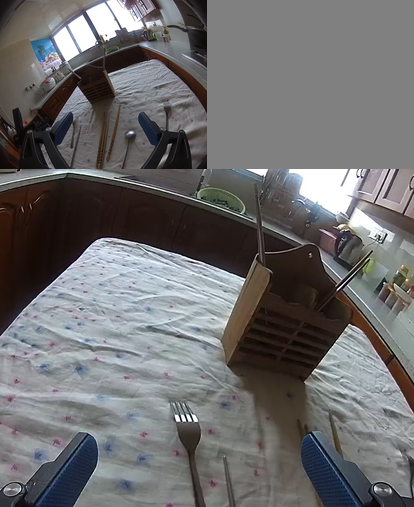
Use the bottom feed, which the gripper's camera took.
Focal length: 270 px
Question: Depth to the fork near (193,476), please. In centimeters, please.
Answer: About 21.6 cm.

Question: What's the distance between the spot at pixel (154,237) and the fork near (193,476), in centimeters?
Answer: About 138.2 cm.

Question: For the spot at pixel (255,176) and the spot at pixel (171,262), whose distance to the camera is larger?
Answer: The spot at pixel (255,176).

